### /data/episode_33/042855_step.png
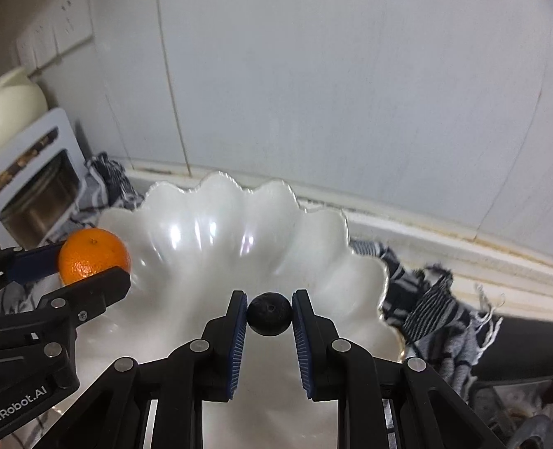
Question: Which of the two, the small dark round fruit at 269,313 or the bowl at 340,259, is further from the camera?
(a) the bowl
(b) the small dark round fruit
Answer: (a) the bowl

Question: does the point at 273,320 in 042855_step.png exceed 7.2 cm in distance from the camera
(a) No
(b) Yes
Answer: (b) Yes

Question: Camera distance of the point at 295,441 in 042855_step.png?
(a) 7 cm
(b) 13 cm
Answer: (b) 13 cm

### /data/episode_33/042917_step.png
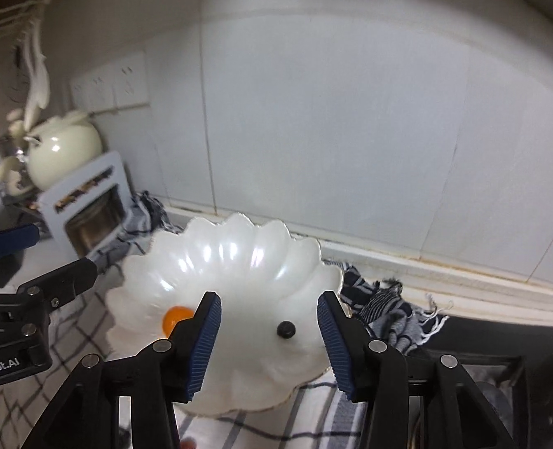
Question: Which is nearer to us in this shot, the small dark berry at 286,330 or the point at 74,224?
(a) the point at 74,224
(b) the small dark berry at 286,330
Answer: (b) the small dark berry at 286,330

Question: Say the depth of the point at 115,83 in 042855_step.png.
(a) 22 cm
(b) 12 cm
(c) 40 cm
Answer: (a) 22 cm

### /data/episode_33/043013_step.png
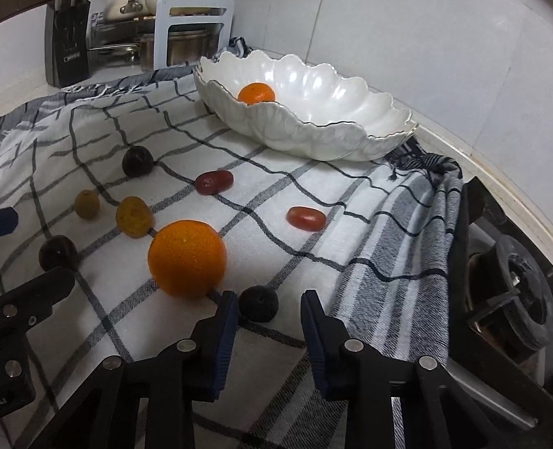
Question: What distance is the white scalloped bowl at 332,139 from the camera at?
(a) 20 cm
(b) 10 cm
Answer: (a) 20 cm

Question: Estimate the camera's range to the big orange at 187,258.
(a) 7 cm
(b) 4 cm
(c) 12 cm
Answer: (c) 12 cm

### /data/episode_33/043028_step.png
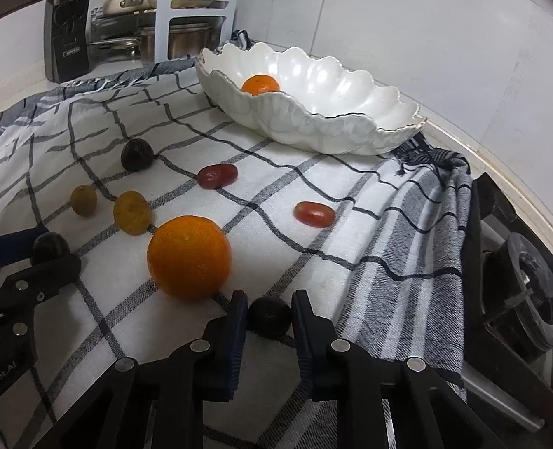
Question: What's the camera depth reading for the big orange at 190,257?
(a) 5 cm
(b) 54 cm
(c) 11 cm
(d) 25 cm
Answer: (c) 11 cm

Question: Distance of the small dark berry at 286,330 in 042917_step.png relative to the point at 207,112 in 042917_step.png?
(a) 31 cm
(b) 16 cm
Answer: (a) 31 cm

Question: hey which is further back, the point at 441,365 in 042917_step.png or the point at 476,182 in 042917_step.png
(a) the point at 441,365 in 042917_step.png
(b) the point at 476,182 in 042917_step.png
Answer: (b) the point at 476,182 in 042917_step.png

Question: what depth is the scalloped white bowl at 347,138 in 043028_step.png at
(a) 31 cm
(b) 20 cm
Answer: (b) 20 cm

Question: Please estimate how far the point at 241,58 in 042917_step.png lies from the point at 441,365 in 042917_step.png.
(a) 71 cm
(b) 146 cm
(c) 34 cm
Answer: (c) 34 cm

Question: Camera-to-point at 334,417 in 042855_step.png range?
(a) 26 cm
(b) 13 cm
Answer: (b) 13 cm

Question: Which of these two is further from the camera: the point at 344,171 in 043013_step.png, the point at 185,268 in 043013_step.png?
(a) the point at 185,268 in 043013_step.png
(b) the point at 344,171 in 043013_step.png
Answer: (b) the point at 344,171 in 043013_step.png

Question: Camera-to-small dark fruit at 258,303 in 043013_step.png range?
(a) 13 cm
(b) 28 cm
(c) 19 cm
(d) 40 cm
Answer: (a) 13 cm

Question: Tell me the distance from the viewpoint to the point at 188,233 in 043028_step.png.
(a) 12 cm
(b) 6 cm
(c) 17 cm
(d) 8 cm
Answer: (a) 12 cm

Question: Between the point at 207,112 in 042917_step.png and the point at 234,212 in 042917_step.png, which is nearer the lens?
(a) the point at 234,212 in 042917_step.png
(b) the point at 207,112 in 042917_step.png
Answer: (b) the point at 207,112 in 042917_step.png

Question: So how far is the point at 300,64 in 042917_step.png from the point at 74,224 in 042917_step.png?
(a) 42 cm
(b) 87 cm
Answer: (a) 42 cm

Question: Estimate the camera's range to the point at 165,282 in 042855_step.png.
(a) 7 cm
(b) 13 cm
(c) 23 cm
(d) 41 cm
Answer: (c) 23 cm

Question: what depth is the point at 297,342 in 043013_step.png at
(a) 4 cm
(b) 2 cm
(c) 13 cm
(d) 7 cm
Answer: (c) 13 cm

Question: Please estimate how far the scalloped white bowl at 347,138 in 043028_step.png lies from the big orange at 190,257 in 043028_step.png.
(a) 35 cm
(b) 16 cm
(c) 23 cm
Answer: (b) 16 cm

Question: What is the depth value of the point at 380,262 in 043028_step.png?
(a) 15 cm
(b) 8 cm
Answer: (a) 15 cm

